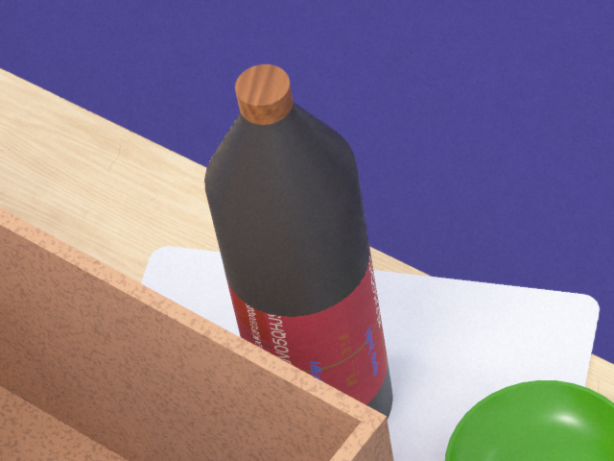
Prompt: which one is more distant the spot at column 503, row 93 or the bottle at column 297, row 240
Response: spot at column 503, row 93

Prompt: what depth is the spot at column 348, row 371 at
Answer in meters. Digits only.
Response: 1.44

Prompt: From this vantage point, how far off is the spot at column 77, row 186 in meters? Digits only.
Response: 1.67

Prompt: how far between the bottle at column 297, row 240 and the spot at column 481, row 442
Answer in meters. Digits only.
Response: 0.23

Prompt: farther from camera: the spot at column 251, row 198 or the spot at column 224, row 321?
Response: spot at column 224, row 321

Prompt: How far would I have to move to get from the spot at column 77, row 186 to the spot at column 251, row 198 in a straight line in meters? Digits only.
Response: 0.38

